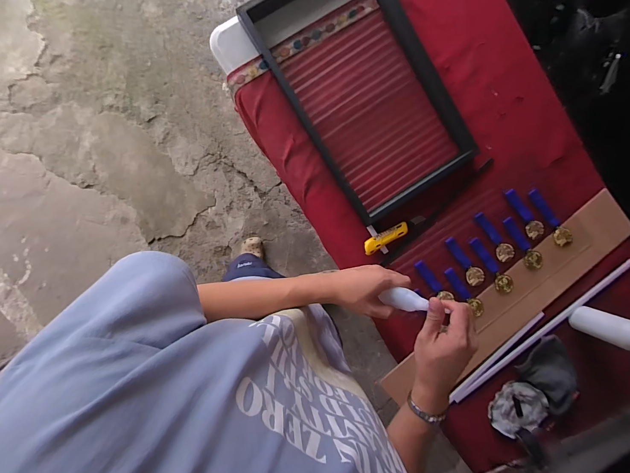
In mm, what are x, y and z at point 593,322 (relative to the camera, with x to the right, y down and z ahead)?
(731, 225, 813)

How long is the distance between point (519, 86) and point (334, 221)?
577 mm

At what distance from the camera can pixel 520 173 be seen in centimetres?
80.7

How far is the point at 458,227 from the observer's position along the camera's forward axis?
806 millimetres

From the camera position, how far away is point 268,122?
0.749 meters

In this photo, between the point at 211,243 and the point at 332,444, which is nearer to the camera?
the point at 332,444

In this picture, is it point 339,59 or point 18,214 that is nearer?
point 339,59

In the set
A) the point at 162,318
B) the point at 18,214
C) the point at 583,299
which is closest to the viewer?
the point at 162,318

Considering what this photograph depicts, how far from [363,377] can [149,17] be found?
76.54 inches

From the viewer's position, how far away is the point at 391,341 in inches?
37.88

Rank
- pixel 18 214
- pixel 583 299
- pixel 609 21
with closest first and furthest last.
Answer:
pixel 583 299
pixel 609 21
pixel 18 214

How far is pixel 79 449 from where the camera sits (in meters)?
0.151

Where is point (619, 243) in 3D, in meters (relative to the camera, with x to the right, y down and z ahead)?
(0.825, 0.019, 0.838)

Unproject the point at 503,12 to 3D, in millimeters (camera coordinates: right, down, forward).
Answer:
(465, -552, 763)

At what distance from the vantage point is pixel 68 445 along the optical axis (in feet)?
0.493

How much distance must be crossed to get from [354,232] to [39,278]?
57.55 inches

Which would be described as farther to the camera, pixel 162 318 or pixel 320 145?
pixel 320 145

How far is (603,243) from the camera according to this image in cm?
83.6

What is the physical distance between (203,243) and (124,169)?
1.569ft

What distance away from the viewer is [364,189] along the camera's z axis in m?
0.793

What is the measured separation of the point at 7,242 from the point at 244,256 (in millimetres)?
1268

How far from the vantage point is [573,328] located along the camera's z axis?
860 mm

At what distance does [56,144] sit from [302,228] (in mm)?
1162
